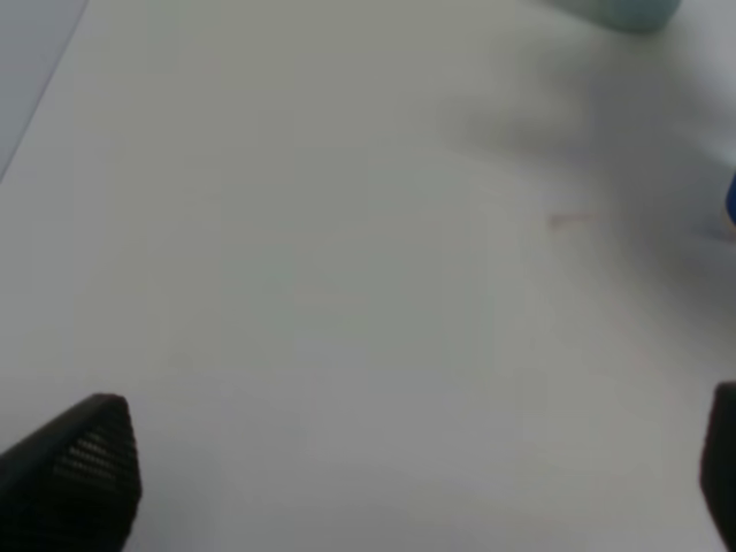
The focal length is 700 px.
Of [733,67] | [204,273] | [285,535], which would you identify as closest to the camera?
[285,535]

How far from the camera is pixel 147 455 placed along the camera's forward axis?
1.085 ft

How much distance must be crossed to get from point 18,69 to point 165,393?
0.895 feet

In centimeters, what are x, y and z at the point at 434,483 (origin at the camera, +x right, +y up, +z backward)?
(3.1, -9.8, -32.6)

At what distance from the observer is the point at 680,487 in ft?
1.065

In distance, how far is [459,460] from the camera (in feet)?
1.092

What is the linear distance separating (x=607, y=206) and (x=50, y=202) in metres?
0.345

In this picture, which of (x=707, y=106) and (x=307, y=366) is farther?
(x=707, y=106)

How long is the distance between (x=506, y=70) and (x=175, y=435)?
34.2 cm

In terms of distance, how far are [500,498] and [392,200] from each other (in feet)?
0.632

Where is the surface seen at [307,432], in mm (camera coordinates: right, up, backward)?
(-29, -79, -342)

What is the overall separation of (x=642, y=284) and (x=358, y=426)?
0.591 feet

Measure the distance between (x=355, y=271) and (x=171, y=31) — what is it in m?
0.272

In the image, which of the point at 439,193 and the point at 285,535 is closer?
the point at 285,535

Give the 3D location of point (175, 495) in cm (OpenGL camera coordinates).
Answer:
(-8.8, -10.3, -32.4)

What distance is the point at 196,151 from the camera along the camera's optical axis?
46.6 cm

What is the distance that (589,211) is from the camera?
1.408ft

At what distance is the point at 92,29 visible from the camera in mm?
547

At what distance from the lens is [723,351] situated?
0.368 metres

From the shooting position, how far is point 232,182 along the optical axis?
448 mm

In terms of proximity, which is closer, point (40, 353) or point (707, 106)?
point (40, 353)

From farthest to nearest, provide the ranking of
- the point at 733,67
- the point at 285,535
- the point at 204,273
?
the point at 733,67
the point at 204,273
the point at 285,535

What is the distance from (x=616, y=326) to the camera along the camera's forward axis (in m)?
0.378
